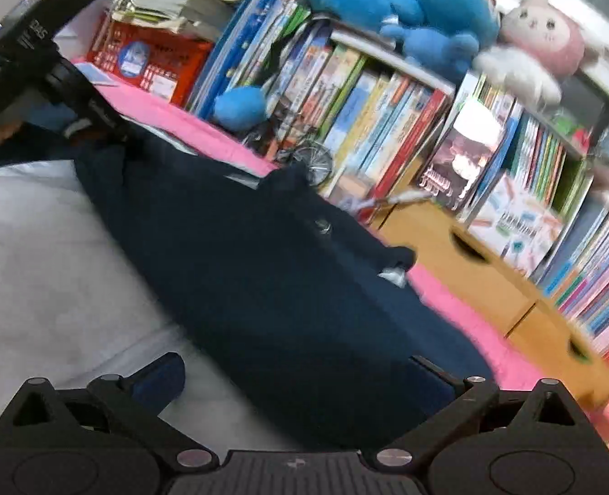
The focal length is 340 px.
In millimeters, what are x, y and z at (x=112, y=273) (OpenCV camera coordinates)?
(-101, 12, 159)

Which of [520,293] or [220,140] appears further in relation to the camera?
[220,140]

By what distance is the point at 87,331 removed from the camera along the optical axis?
0.407 ft

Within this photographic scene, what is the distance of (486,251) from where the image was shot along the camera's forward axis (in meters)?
0.402

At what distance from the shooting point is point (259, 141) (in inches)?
20.00

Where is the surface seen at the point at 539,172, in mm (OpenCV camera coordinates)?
(347, -119, 411)

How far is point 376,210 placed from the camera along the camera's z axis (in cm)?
44.6

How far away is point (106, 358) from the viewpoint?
119mm

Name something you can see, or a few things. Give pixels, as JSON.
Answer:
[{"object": "jacket", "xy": [270, 282]}]

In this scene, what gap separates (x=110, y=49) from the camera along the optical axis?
1.783 feet

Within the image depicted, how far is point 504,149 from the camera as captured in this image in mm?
421

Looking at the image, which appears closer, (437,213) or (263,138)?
(437,213)

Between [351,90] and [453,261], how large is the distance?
0.284 meters

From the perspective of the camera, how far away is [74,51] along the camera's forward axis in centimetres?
53.1

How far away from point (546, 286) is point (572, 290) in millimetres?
44

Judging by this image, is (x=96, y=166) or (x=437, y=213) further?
(x=437, y=213)

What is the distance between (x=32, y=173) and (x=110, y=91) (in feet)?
1.284

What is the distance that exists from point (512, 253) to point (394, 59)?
310 mm
